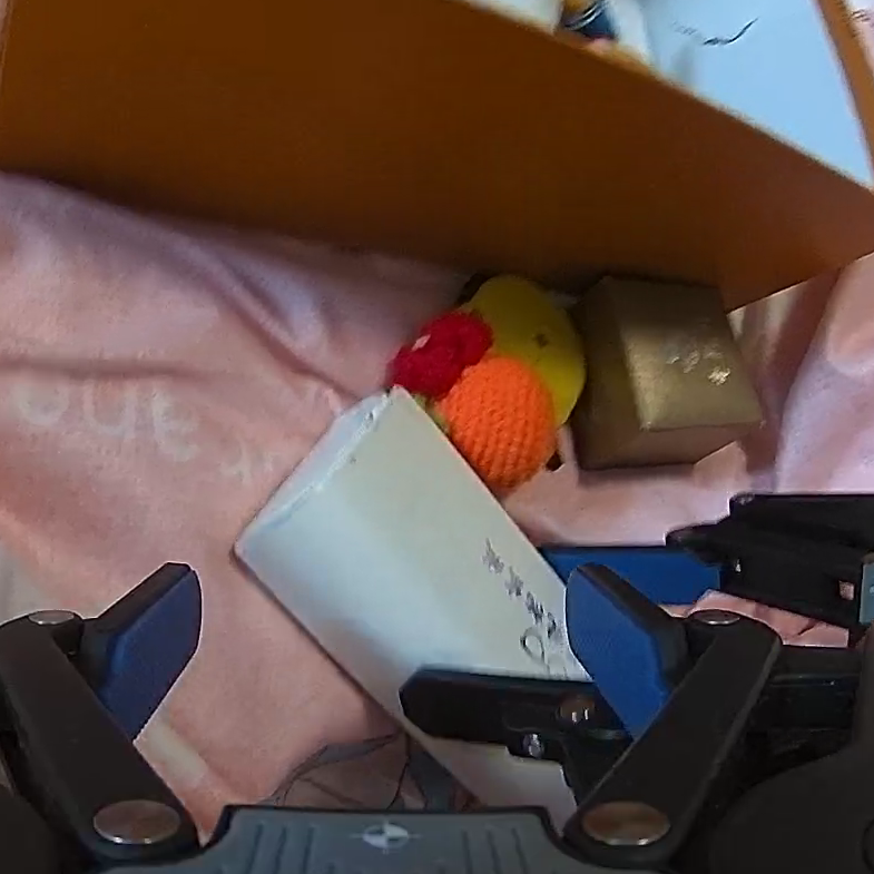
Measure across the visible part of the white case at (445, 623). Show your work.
Physical size ≈ 5.8 cm
Edge pixels: (371, 696), (530, 542)
Size in the image = √((530 − 371)² + (696 − 542)²) = 221 px
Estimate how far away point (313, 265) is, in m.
0.252
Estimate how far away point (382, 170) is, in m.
0.221
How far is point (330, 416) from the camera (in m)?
0.231
